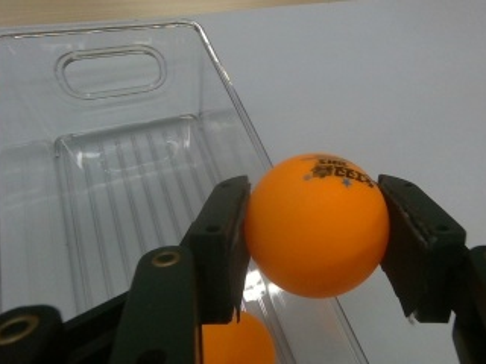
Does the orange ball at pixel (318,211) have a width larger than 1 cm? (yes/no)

yes

